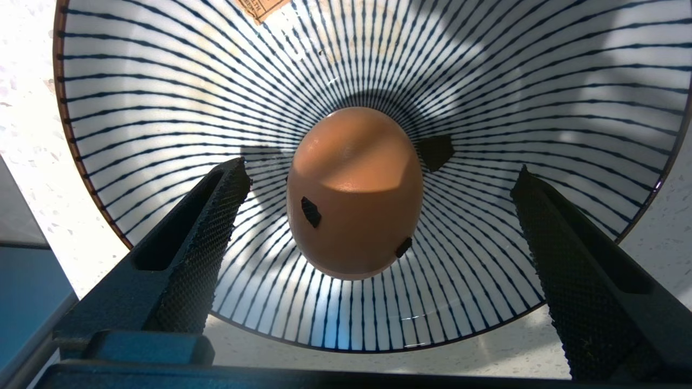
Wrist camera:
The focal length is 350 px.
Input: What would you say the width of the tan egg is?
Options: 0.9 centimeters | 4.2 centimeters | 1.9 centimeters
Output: 4.2 centimeters
